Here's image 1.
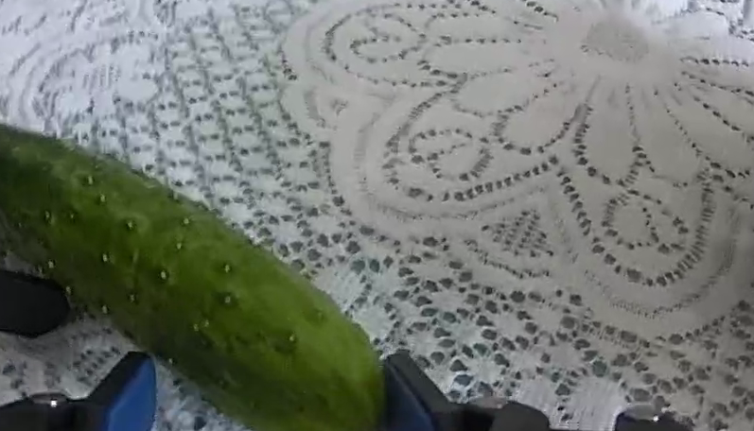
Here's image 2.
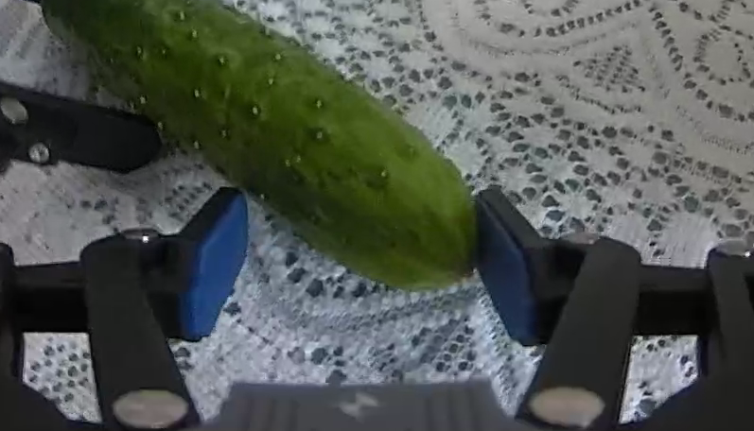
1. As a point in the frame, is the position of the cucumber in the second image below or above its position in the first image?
above
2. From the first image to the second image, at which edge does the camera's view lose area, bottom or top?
top
